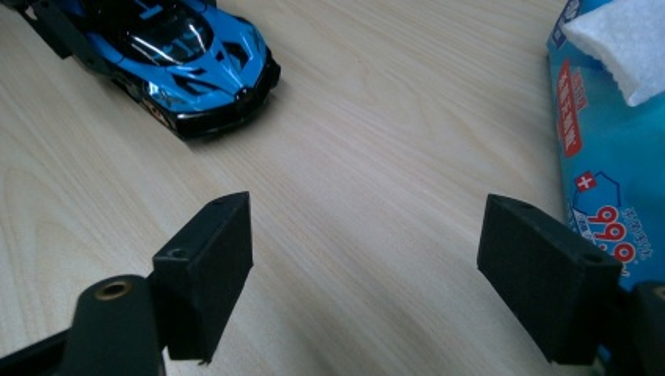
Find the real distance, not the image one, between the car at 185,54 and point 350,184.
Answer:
0.107 m.
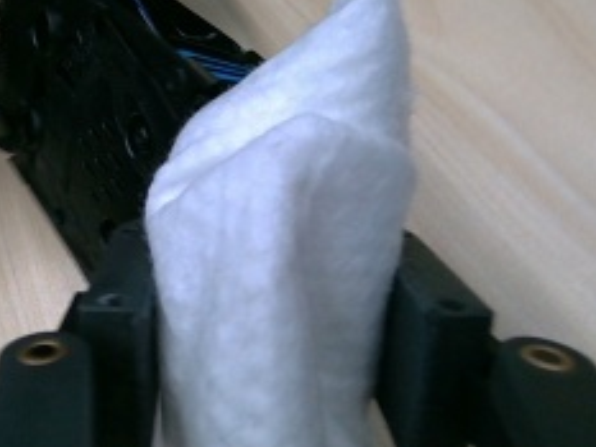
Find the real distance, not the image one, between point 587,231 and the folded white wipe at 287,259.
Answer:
0.097 m.
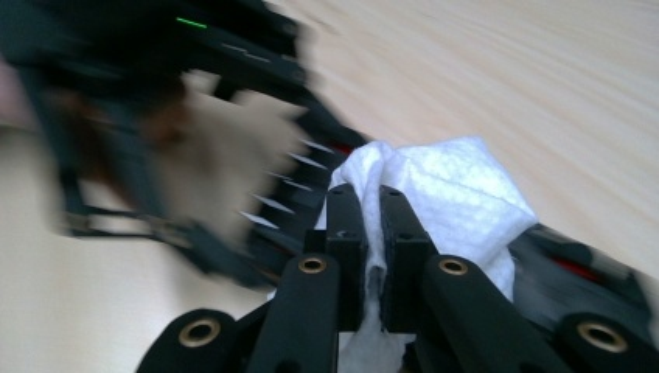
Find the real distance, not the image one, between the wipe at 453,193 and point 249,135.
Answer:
0.146 m.
